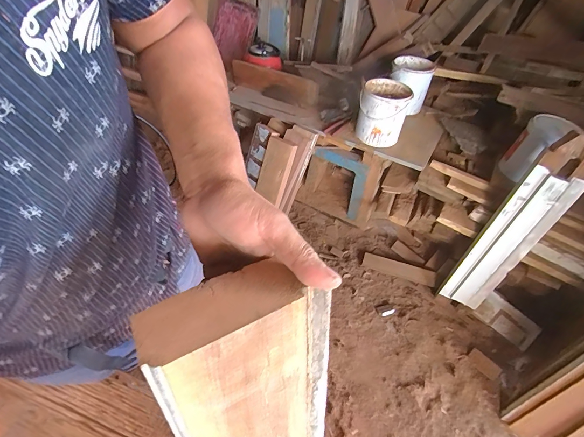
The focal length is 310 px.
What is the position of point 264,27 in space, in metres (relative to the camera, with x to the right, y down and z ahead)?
(-0.165, -1.158, 1.897)

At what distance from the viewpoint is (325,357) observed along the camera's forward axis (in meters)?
0.270

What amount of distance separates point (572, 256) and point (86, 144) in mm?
1393

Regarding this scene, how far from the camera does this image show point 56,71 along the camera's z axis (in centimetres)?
18.8

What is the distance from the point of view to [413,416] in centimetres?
111.4

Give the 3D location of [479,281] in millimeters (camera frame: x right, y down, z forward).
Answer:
(727, 245, 1212)

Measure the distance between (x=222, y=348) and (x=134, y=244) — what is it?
8.69 inches

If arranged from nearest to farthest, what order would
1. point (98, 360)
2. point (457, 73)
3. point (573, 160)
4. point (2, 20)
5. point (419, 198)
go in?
point (2, 20)
point (98, 360)
point (573, 160)
point (419, 198)
point (457, 73)

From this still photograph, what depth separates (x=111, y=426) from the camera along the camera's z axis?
54.7 centimetres

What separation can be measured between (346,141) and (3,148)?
1180 millimetres

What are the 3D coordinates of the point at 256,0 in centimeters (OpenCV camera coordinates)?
(-20.8, -128.7, 184.4)

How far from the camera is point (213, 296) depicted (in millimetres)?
208

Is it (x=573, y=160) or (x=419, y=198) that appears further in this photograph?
(x=419, y=198)

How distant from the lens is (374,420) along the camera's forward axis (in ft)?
3.648

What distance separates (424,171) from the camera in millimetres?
1265

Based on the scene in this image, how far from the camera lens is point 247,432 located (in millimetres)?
248

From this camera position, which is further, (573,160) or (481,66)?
(481,66)

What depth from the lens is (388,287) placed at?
1.440m

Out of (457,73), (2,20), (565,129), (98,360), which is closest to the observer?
(2,20)

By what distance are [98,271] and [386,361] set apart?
3.903 ft

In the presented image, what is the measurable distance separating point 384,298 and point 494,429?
57.5 cm

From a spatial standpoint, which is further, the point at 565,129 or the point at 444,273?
the point at 444,273

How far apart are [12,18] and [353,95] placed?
1.341m
